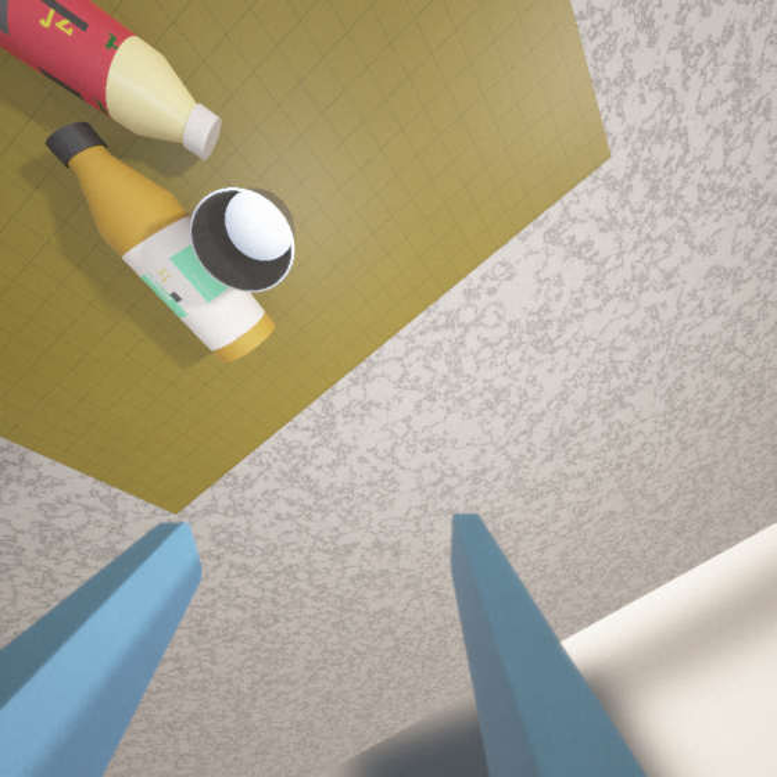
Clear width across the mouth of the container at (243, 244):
58 mm
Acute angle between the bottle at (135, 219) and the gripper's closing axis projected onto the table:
64°
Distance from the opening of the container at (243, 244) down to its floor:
98 mm
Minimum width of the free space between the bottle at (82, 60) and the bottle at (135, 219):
10 mm
